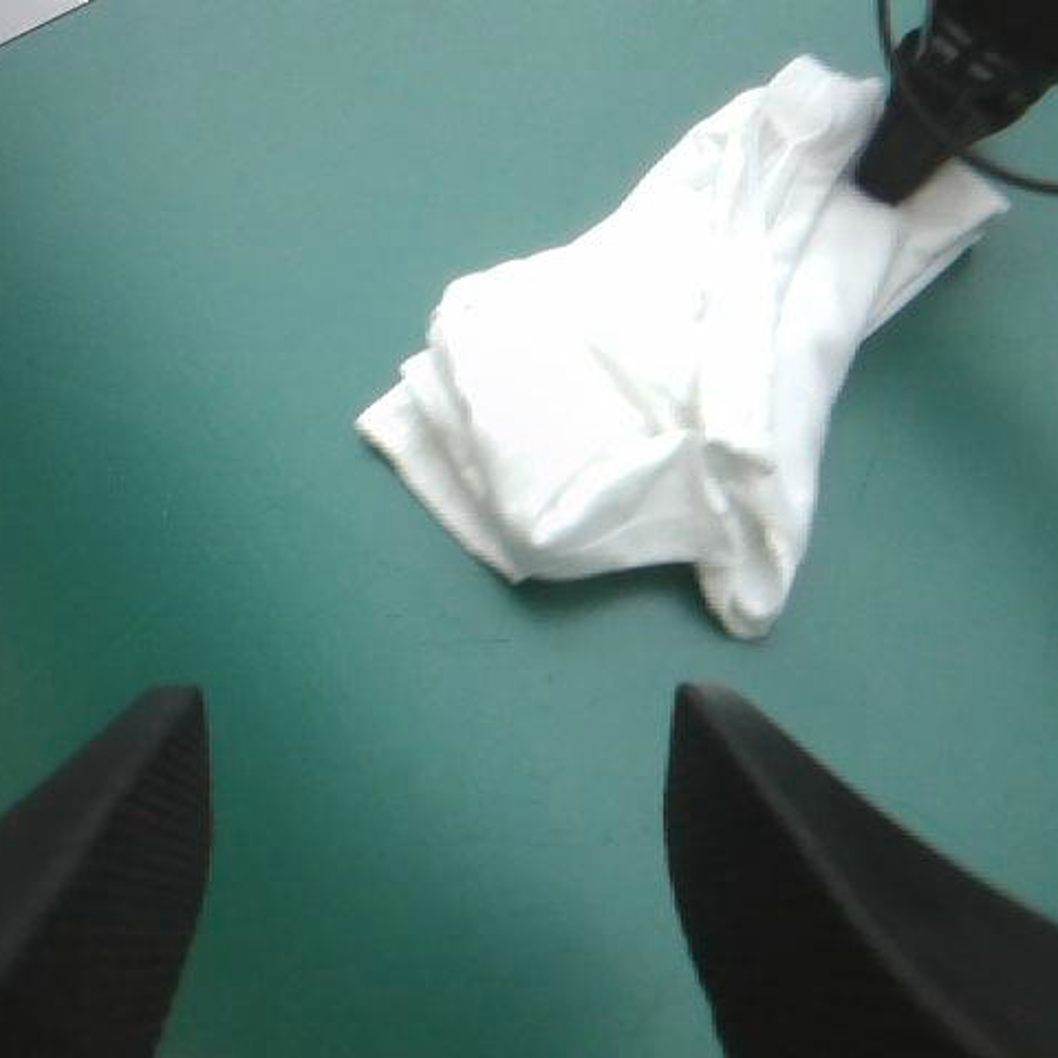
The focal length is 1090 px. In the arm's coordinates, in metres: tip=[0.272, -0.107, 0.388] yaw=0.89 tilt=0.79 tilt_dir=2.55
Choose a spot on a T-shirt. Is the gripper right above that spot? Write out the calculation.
T-shirt: at (642, 417)
Where the gripper would land: (523, 903)
Error right in the picture ~ 0.061 m
Error up in the picture ~ 0.185 m
Picture right, in the arm's axes = (cos(yaw), sin(yaw)) = (cos(0.89), sin(0.89)) = (0.629, 0.777)
Picture up, in the arm's axes = (-sin(yaw), cos(yaw)) = (-0.777, 0.629)
Move = error right * picture right + error up * picture up = 0.061 * (0.629, 0.777) + 0.185 * (-0.777, 0.629) = (-0.105, 0.164) m
Goal = tip + move = (0.272, -0.107) + (-0.105, 0.164) = (0.167, 0.057) m
Distance to move = sqrt((-0.105)**2 + 0.164**2) = 0.195 m
Lined up (within 0.02 m)? 0.195 >= 0.02, so no
